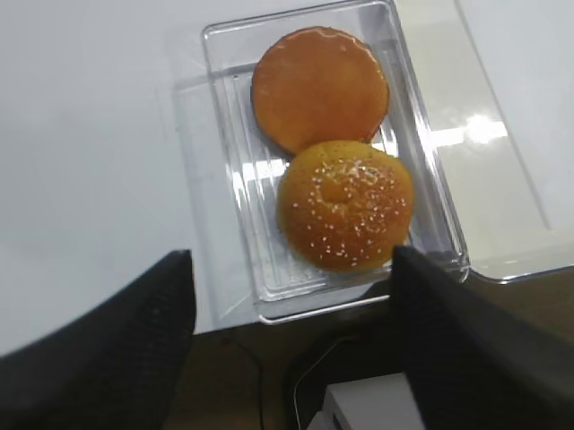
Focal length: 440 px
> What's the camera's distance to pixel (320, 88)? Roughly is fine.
about 0.30 m
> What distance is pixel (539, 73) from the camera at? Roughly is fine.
about 0.34 m
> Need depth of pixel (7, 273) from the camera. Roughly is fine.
about 0.31 m
